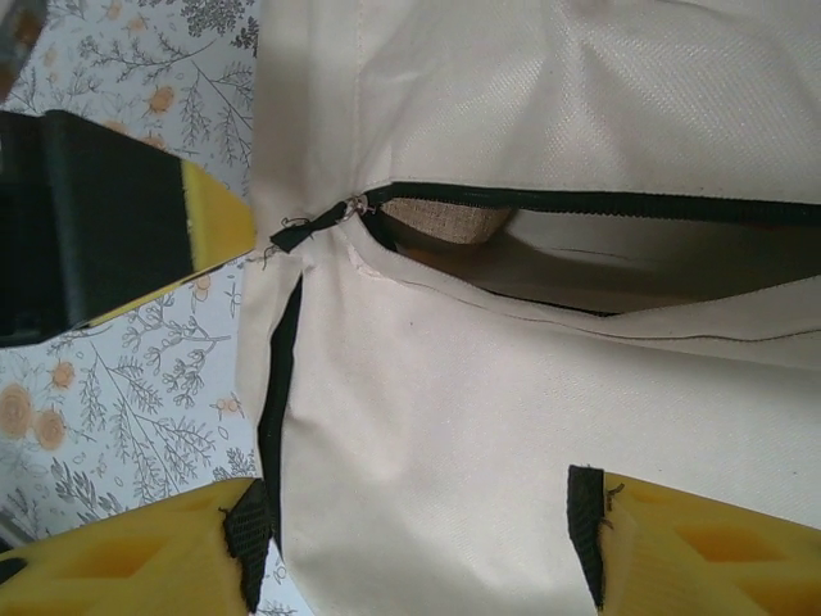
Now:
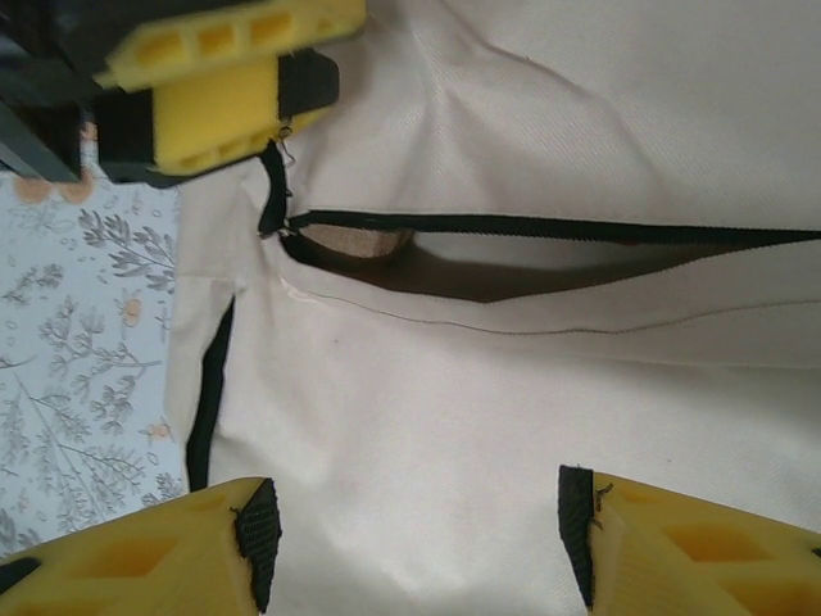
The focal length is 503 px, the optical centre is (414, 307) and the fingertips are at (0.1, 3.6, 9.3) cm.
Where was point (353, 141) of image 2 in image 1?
[450, 102]
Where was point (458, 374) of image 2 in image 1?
[556, 365]
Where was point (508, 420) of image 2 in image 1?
[609, 418]
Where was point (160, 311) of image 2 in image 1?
[230, 286]
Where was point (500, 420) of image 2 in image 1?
[600, 417]
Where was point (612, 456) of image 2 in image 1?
[727, 464]
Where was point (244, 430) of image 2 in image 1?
[316, 413]
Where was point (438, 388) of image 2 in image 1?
[529, 380]
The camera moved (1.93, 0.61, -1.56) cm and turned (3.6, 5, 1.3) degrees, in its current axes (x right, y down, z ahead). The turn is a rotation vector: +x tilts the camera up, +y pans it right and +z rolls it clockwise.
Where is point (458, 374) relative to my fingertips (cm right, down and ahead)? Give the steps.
Same point in image 1: (556, 365)
Lens distortion: small
Without the rotation = (556, 365) rotated by (-3.6, -5, -1.3) degrees = (512, 393)
Parallax in x = 512 - 458 = 54 px
Pixels from centre = 512 - 414 = 98 px
Depth = (focal length * move right - pixels from centre * move ahead) / parallax = (503 * 1.93 - 98 * (-1.56)) / 54 = (970.79 - (-152.88)) / 54 = 1123.67 / 54 = 20.8 cm
Right of the camera = (x - centre x) * depth / focal length = (458 - 414) * 20.8 / 503 = 1.8 cm
Down from the camera = (y - centre y) * depth / focal length = (374 - 307) * 20.8 / 503 = 2.8 cm
From the fingertips = (right, down, depth) - fingertips = (1.8, 2.8, 20.8) - (0.1, 3.6, 9.3) = (1.7, -0.8, 11.5) cm
If I closed now, would that point be between the fingertips? no
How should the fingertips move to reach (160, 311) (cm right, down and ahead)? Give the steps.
Same point in image 1: (230, 286)
Lens distortion: small, but the shift is too small to rely on once the turn is undone
Depth by eye ~ 30.7 cm
Right of the camera = (x - centre x) * depth / focal length = (160 - 414) * 30.7 / 503 = -15.5 cm
Down from the camera = (y - centre y) * depth / focal length = (311 - 307) * 30.7 / 503 = 0.2 cm
From the fingertips = (right, down, depth) - fingertips = (-15.5, 0.2, 30.7) - (0.1, 3.6, 9.3) = (-15.6, -3.4, 21.4) cm
If I closed now, would that point be between the fingertips? no
